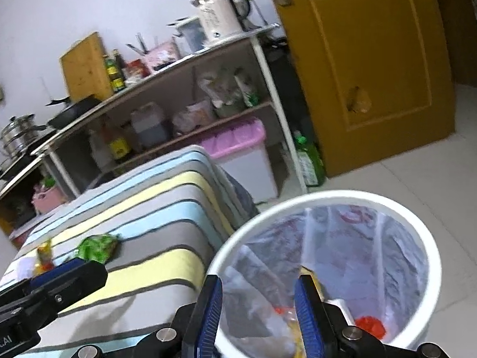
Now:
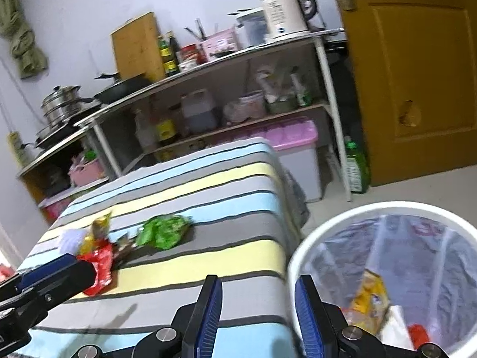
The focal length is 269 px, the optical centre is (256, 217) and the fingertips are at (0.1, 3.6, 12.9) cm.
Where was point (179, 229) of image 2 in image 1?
[106, 248]
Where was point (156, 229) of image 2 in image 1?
[88, 249]
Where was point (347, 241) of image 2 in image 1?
[274, 239]
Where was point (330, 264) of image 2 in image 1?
[259, 265]
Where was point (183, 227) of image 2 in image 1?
[110, 245]
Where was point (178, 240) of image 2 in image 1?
[108, 258]
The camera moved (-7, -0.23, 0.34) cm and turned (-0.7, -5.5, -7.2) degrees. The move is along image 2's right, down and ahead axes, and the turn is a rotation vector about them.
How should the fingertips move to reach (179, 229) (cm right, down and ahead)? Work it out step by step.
In image 1: (106, 248)
Lens distortion: too large to triangulate
Depth by eye ≈ 31.5 cm
Right of the camera ≈ -9.3 cm
Down from the camera ≈ 1.6 cm
Offset = (right, down, depth) - fingertips = (-9.3, 1.6, 31.5) - (0.1, 3.6, 12.9) = (-9.4, -2.0, 18.6) cm
Between the fingers? no
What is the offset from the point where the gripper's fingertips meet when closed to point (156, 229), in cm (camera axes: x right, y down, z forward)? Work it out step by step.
In image 1: (88, 249)
Lens distortion: too large to triangulate
Depth by eye ≈ 32.0 cm
Right of the camera ≈ -12.6 cm
Down from the camera ≈ 1.6 cm
Offset = (right, down, depth) - fingertips = (-12.6, 1.6, 32.0) - (0.1, 3.6, 12.9) = (-12.7, -2.0, 19.1) cm
Between the fingers? no
